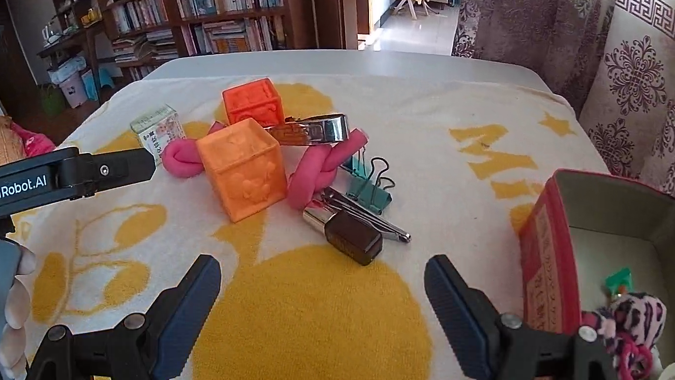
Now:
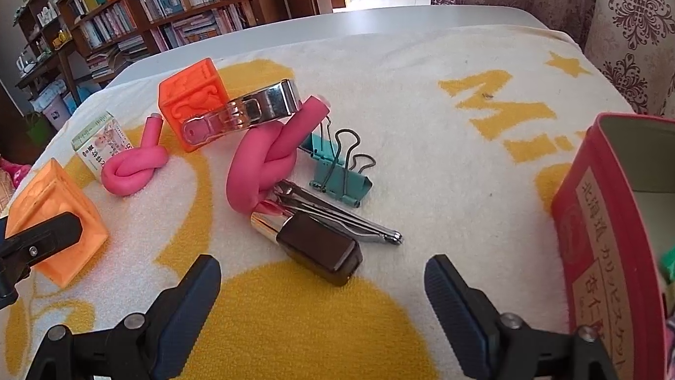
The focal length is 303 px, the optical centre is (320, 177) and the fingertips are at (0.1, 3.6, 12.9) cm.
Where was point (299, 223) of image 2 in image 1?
[342, 218]
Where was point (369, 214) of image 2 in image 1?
[388, 219]
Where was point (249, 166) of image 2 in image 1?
[310, 173]
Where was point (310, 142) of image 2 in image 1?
[350, 163]
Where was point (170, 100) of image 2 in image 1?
[237, 109]
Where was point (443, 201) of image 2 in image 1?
[441, 217]
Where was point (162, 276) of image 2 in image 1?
[219, 247]
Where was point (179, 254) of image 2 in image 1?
[235, 233]
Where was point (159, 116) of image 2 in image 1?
[222, 119]
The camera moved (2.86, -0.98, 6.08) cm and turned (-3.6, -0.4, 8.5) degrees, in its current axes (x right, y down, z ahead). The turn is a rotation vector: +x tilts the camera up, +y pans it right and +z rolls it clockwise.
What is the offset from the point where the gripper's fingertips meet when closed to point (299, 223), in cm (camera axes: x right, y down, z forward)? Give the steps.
In image 1: (342, 218)
Lens distortion: small
Corrected for the turn = (342, 218) rotated by (3.6, 0.4, -8.5) degrees = (348, 195)
Disparity in x = 348 - 299 = 49 px
Pixels from centre = 348 - 320 = 28 px
Depth = (focal length · move right - pixels from centre · move ahead) / disparity = (303 · 2.86 - 28 · 6.08) / 49 = (866.58 - 170.24) / 49 = 696.34 / 49 = 14.2 cm
Right of the camera = (x - centre x) · depth / focal length = (299 - 320) · 14.2 / 303 = -1.0 cm
Down from the camera = (y - centre y) · depth / focal length = (223 - 177) · 14.2 / 303 = 2.2 cm
Offset = (right, down, depth) - fingertips = (-1.0, 2.2, 14.2) - (0.1, 3.6, 12.9) = (-1.1, -1.4, 1.3) cm
Between the fingers? no
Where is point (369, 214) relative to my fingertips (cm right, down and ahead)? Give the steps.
In image 1: (388, 219)
Lens distortion: small
Corrected for the turn = (388, 219) rotated by (3.6, 0.4, -8.5) degrees = (394, 189)
Disparity in x = 394 - 369 = 25 px
Pixels from centre = 394 - 320 = 74 px
Depth = (focal length · move right - pixels from centre · move ahead) / disparity = (303 · 2.86 - 74 · 6.08) / 25 = (866.58 - 449.92) / 25 = 416.66 / 25 = 16.7 cm
Right of the camera = (x - centre x) · depth / focal length = (369 - 320) · 16.7 / 303 = 2.7 cm
Down from the camera = (y - centre y) · depth / focal length = (214 - 177) · 16.7 / 303 = 2.0 cm
Offset = (right, down, depth) - fingertips = (2.7, 2.0, 16.7) - (0.1, 3.6, 12.9) = (2.6, -1.6, 3.8) cm
Between the fingers? no
